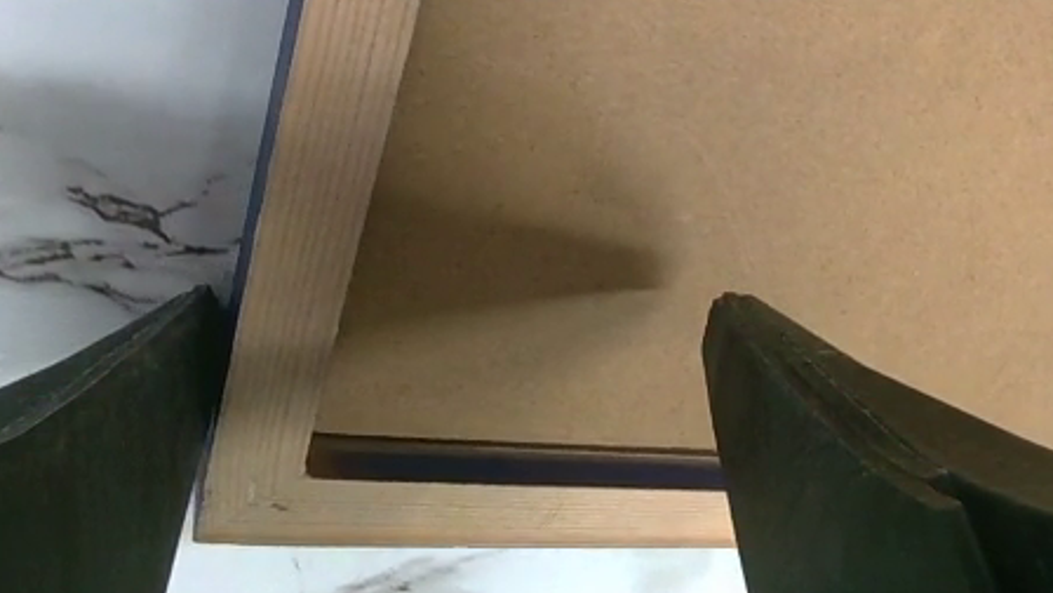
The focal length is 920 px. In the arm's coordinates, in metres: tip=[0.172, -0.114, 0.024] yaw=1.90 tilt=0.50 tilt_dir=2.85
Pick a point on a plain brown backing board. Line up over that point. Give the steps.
Plain brown backing board: pixel (842, 8)
Spot straight below the gripper: (455, 284)
Gap right in the picture ~ 0.069 m
Gap up in the picture ~ 0.042 m
Picture right, in the arm's axes = (cos(yaw), sin(yaw)) = (cos(1.90), sin(1.90)) = (-0.323, 0.946)
Picture up, in the arm's axes = (-sin(yaw), cos(yaw)) = (-0.946, -0.323)
Move = gap right * picture right + gap up * picture up = 0.069 * (-0.323, 0.946) + 0.042 * (-0.946, -0.323) = (-0.062, 0.052) m
Goal = tip + move = (0.172, -0.114) + (-0.062, 0.052) = (0.110, -0.062) m
Distance to move = sqrt((-0.062)**2 + 0.052**2) = 0.081 m
Lined up before moving (within 0.02 m)? 0.081 >= 0.02, so no
